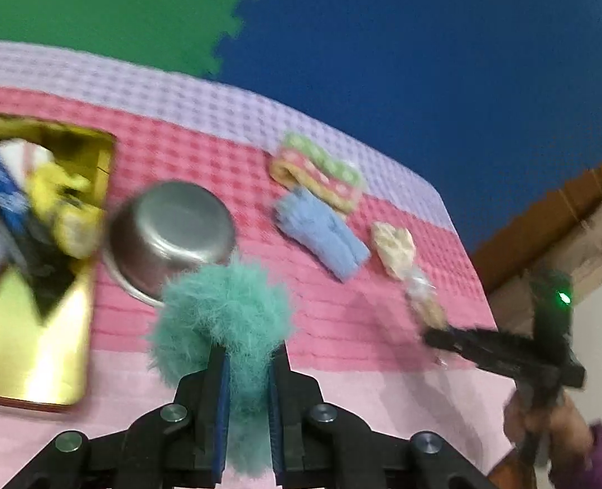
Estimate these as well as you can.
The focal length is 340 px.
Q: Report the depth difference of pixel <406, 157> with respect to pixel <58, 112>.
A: roughly 41.2 cm
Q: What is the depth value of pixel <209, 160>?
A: roughly 39.4 cm
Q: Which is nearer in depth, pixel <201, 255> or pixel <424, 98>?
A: pixel <201, 255>
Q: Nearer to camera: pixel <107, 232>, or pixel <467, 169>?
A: pixel <107, 232>
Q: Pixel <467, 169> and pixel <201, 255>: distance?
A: roughly 73.9 cm
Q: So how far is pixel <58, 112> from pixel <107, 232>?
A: roughly 19.0 cm
